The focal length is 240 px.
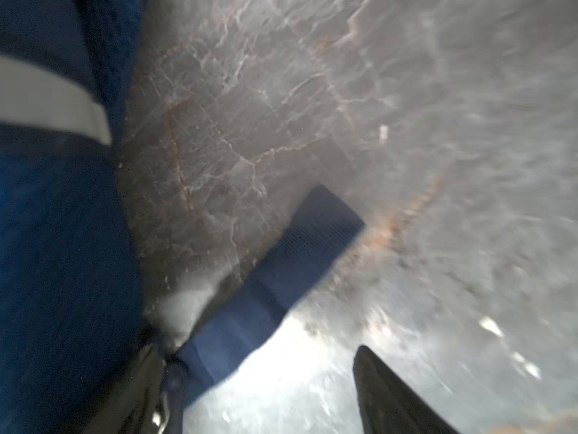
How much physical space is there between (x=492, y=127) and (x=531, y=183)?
0.025m

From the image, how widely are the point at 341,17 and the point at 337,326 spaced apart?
0.117 metres

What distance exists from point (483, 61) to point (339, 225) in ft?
0.237

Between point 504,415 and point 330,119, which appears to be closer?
point 330,119

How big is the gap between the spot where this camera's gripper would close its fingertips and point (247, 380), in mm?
38

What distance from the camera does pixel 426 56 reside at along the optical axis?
0.095 meters

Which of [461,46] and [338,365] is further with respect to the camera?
[338,365]

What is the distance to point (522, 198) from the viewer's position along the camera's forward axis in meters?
0.104

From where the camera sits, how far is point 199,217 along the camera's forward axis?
106 mm

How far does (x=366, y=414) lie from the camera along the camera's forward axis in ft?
0.288

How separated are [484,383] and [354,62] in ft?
0.449

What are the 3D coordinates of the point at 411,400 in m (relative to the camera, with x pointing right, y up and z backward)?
(0.032, -0.046, -0.070)

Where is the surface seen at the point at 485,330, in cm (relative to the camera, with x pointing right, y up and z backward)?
(8.0, -4.4, -11.3)

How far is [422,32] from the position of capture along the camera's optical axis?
0.307 feet

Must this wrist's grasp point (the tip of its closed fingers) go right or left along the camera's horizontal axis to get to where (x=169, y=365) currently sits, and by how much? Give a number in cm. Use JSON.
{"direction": "left", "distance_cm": 4.5}

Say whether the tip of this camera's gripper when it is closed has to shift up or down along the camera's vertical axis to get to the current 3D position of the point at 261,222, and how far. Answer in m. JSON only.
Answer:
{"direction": "up", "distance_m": 0.048}

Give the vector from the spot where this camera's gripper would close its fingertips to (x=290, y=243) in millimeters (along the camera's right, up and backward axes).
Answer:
(14, 40, -12)

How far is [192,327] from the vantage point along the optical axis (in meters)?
0.116

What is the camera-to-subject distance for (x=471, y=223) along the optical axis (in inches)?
4.15

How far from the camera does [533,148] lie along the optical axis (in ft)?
0.329

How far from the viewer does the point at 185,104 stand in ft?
0.320

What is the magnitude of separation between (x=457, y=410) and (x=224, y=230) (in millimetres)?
129

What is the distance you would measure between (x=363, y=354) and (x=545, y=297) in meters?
0.078

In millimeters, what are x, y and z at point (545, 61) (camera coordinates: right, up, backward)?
(86, 49, -95)
